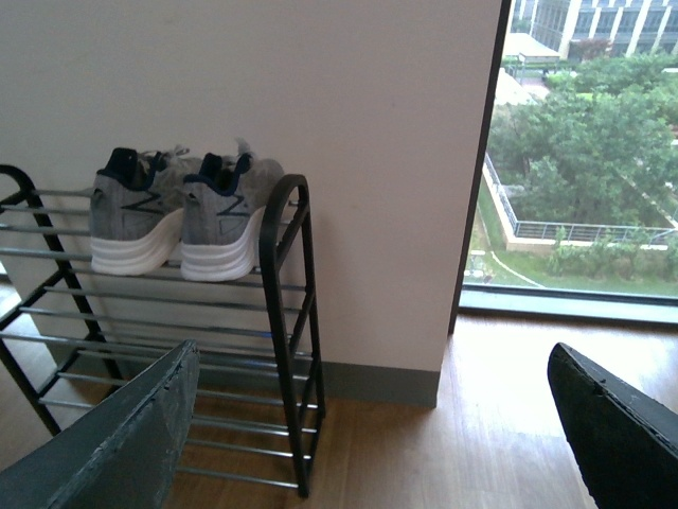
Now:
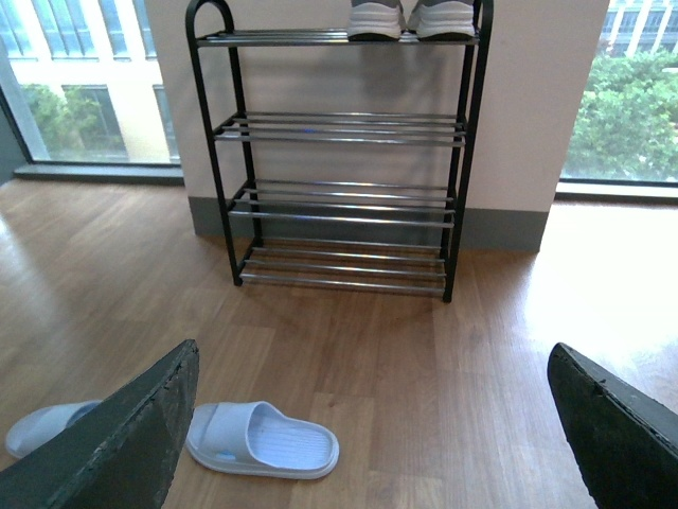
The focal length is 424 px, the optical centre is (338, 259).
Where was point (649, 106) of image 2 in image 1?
[646, 111]
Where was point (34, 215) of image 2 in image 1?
hidden
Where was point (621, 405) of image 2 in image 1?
on the gripper
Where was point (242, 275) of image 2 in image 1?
hidden
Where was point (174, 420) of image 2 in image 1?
on the gripper
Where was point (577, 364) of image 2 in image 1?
on the gripper
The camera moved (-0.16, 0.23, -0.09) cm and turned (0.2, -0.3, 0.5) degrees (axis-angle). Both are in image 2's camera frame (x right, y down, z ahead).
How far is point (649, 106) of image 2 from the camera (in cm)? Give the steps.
Same point in image 1: (646, 111)
Lens distortion: small
Without the rotation = (646, 111) rotated by (-0.2, 0.3, -0.5) degrees = (648, 109)
Disparity in y = 109 − 106 = 3 px, too small to triangulate
Depth ≈ 118.4 cm
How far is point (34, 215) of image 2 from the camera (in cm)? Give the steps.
Same point in image 1: hidden, so can't triangulate
Depth ≈ 138.9 cm
